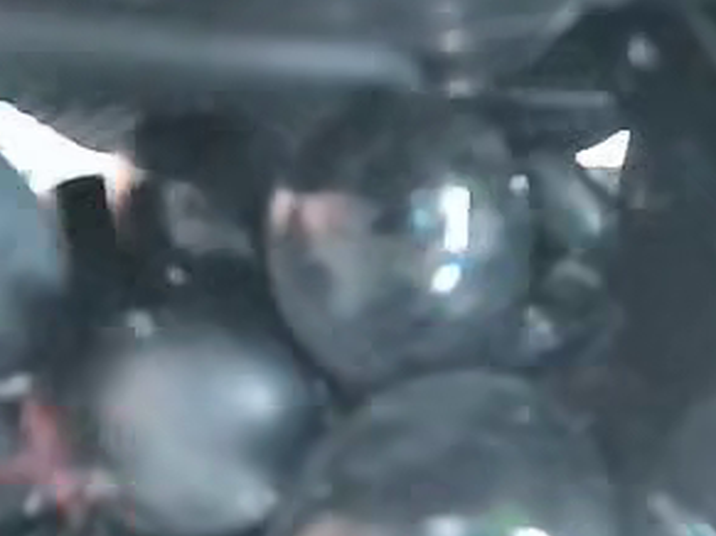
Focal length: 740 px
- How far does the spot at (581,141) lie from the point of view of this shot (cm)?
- 7.8 centimetres
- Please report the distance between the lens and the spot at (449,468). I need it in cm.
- 6.0 centimetres
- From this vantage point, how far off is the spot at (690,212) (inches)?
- 3.0 inches
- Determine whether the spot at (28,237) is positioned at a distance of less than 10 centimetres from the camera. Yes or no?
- yes
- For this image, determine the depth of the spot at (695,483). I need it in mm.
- 74 millimetres
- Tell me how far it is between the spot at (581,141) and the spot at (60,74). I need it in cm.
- 4.9 centimetres
